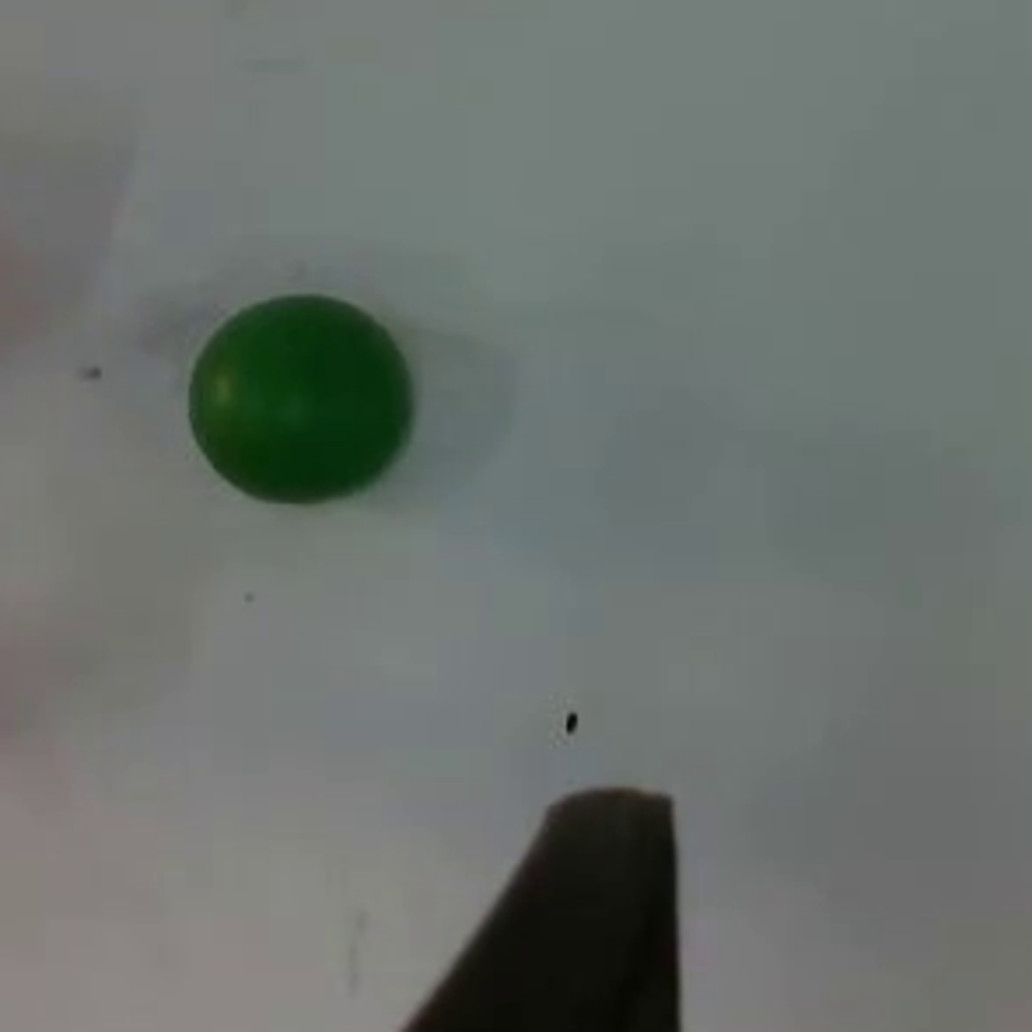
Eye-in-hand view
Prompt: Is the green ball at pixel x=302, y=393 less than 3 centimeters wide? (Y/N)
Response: N

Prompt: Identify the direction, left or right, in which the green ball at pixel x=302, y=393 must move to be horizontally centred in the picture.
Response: right

